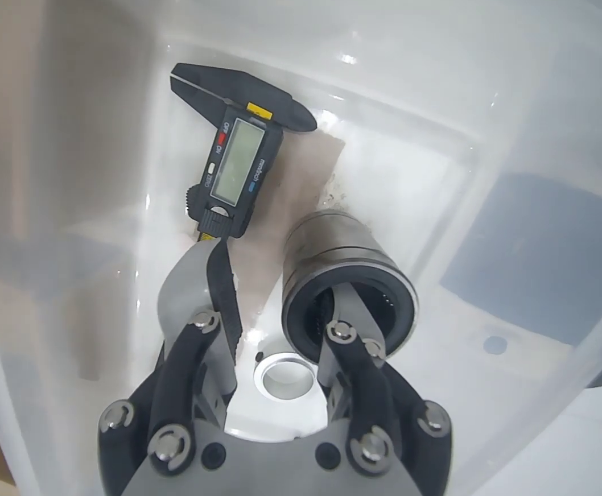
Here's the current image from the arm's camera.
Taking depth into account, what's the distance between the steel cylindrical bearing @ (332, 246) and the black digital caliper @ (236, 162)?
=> About 64 mm apart.
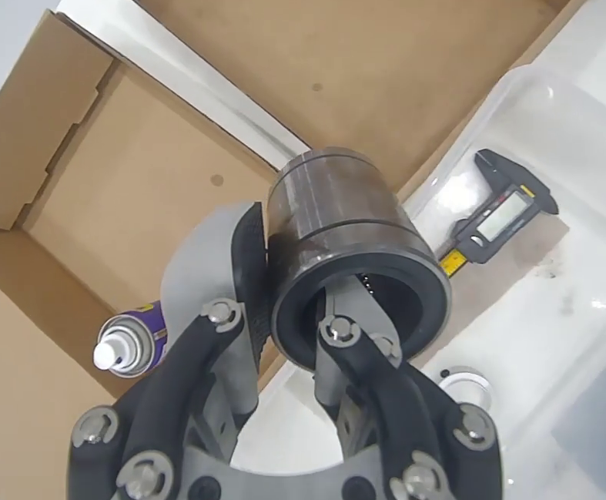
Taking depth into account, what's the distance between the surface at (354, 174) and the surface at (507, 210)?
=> About 196 mm apart.
